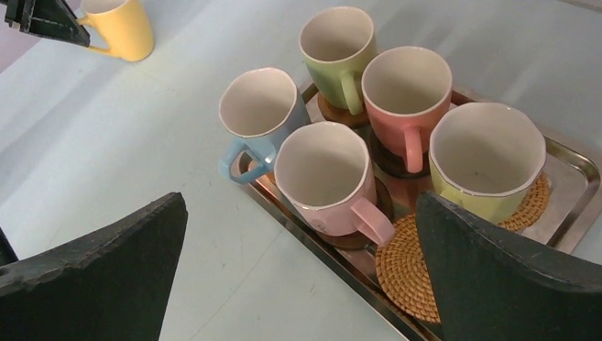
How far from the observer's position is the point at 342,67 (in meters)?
0.396

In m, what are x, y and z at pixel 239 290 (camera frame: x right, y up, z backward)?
(-0.066, -0.128, -0.429)

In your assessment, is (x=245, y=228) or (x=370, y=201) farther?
(x=245, y=228)

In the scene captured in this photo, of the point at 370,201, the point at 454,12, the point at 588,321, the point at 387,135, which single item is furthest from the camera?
the point at 454,12

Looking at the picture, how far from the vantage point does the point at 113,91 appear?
63.4 cm

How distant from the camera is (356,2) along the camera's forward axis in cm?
58.0

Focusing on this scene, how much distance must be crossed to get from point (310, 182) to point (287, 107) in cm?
9.5

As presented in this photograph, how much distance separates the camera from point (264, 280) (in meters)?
0.426

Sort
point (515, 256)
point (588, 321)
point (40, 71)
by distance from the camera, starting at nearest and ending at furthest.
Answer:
point (588, 321) → point (515, 256) → point (40, 71)

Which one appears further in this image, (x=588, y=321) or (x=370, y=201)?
(x=370, y=201)

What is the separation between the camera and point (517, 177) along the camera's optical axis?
32.3 cm

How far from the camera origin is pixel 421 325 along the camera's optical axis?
0.363m

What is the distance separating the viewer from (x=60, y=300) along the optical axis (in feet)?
0.240

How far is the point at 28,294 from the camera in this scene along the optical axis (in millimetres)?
65

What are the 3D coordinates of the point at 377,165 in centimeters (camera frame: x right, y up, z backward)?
(8.7, 0.6, -45.3)

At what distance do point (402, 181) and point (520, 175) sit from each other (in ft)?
0.457

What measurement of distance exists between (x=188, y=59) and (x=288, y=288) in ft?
1.313

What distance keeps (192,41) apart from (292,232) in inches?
15.13

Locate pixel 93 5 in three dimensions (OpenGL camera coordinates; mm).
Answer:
(-334, 267, -621)

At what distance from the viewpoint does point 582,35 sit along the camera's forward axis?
1.505 ft

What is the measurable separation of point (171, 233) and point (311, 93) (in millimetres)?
407

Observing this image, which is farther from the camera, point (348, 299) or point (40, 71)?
point (40, 71)

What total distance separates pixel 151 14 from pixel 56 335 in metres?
0.743
